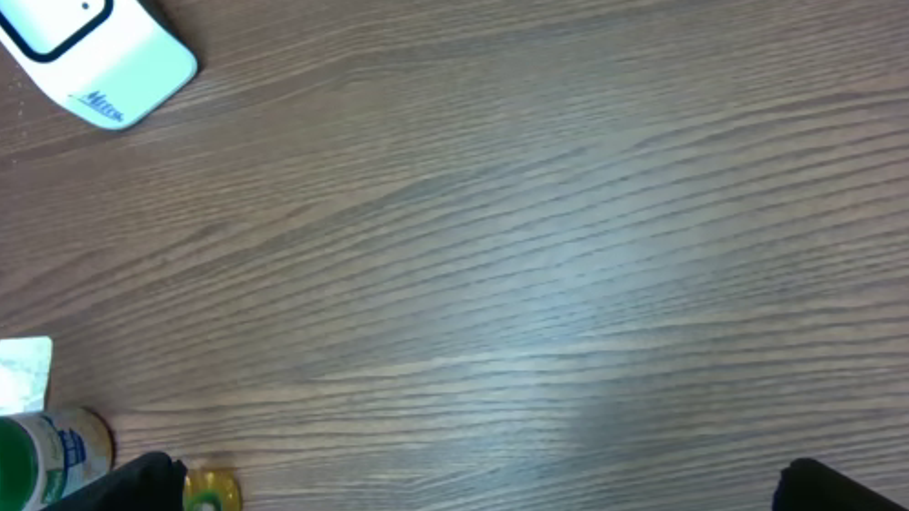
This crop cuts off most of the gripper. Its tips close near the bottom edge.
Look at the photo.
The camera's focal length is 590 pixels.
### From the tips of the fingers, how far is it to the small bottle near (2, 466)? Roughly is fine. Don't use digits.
three hundred eighty-one millimetres

